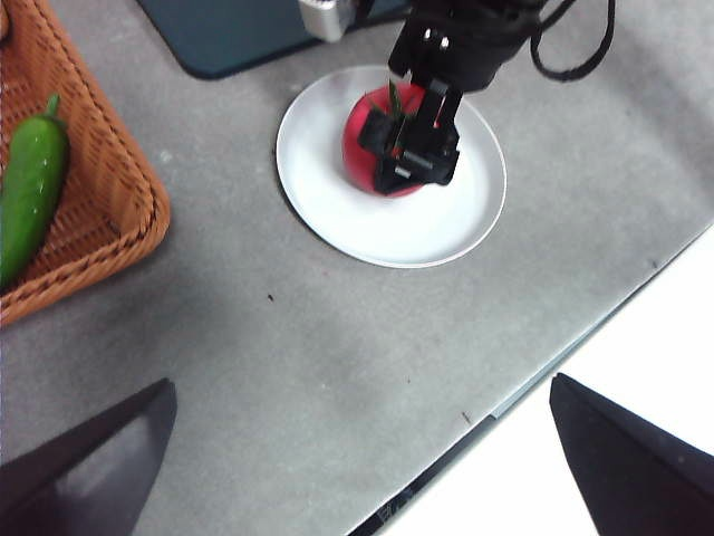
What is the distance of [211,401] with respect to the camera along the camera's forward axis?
32.2 cm

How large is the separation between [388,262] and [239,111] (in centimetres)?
17.7

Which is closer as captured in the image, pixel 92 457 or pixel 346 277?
pixel 92 457

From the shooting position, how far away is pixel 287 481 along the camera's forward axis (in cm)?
31.2

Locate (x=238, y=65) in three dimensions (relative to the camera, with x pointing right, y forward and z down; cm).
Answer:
(-10.6, 42.3, -16.9)

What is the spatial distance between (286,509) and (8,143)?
0.310 m

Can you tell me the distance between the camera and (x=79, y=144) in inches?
13.29

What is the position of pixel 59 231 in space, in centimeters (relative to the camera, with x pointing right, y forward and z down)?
(-20.3, 33.8, -2.5)

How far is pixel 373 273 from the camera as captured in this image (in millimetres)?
378

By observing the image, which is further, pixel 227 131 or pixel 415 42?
pixel 227 131

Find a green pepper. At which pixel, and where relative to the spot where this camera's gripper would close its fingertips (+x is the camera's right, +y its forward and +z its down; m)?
(29, 184), offset (-0.209, 0.192, -0.082)

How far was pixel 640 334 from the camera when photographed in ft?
1.320

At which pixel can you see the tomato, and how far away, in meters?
(359, 156), 0.366 meters

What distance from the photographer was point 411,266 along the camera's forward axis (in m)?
0.374

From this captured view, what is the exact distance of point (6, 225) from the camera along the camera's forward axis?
0.306 m

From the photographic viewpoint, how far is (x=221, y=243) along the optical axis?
1.196 ft

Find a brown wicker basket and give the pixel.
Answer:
(99, 222)

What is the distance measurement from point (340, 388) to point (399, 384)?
4.1cm

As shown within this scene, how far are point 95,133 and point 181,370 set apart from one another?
0.158 metres

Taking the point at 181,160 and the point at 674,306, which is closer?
the point at 181,160
